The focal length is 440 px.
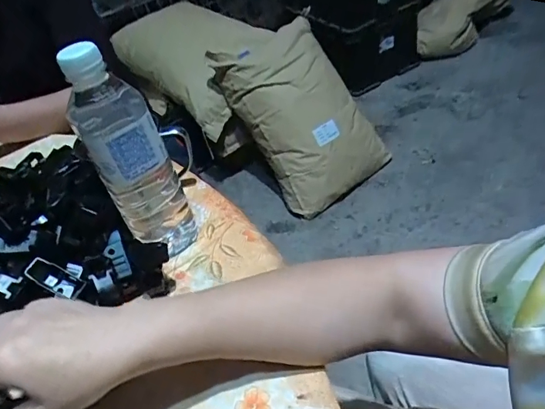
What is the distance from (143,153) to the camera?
0.385m

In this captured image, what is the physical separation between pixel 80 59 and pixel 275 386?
0.289 meters

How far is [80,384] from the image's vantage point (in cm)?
27.8

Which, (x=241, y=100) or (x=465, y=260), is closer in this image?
(x=465, y=260)

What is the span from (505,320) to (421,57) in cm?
220.6

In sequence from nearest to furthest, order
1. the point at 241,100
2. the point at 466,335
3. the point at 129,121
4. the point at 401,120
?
the point at 466,335 → the point at 129,121 → the point at 241,100 → the point at 401,120

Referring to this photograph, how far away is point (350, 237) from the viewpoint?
5.169 ft

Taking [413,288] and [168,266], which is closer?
[413,288]

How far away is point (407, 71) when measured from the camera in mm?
2290

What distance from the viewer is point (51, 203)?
473 millimetres

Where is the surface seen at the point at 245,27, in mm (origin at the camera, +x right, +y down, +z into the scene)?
(-114, -735, 1845)

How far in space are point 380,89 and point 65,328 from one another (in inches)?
83.92

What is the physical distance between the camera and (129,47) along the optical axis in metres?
1.717

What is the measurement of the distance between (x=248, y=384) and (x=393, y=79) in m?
2.173

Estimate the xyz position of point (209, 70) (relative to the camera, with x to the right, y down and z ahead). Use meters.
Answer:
(-0.225, -0.475, 1.576)

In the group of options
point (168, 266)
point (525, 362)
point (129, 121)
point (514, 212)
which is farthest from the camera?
point (514, 212)

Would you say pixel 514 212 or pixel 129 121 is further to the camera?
pixel 514 212

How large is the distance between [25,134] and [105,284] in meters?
0.453

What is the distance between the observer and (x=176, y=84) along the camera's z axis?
1.664 m

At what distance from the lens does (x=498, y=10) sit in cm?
232.3

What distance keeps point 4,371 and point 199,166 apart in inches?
63.75

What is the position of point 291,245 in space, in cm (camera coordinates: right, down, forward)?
(6.6, 14.4, 154.2)

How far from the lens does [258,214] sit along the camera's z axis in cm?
168.4
